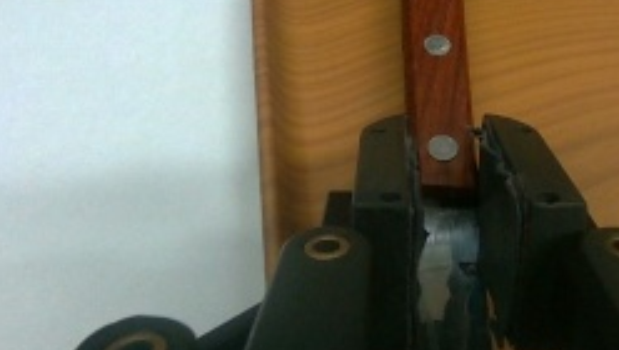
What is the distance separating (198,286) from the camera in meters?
0.121

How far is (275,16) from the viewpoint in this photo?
0.476 ft

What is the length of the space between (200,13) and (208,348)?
0.113 metres

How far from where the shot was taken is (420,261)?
0.088 meters

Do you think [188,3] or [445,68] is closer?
[445,68]

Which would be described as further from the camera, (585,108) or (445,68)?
(585,108)

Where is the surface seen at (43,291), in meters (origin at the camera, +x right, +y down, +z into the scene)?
(-0.056, 0.024, 0.126)

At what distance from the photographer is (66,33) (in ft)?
0.526

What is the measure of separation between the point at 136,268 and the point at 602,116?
0.115 metres

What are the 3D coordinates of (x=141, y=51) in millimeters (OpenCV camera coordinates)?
(-45, -34, 154)

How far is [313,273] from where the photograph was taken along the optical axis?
68mm

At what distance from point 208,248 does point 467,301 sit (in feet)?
0.202

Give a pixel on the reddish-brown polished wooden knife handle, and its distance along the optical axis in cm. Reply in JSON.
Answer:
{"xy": [435, 33], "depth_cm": 10.8}

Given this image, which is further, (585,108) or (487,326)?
(585,108)

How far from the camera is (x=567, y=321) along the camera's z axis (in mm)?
71

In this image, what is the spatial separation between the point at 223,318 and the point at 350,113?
0.055 m

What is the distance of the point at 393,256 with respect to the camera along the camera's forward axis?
76 mm

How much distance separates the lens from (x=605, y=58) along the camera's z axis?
13.3 cm
